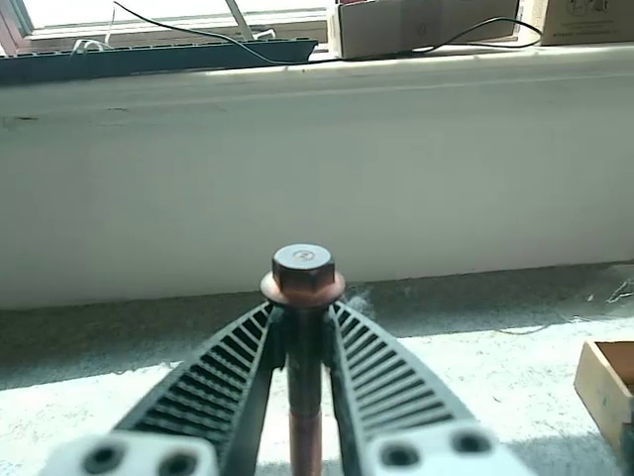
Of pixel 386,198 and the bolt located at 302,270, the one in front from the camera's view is the bolt located at 302,270.
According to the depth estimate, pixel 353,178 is 51.6 cm from the camera.
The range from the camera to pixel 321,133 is 49.2 cm.
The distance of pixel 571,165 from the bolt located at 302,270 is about 52.0 cm.
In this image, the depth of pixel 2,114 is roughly 45.0 cm.
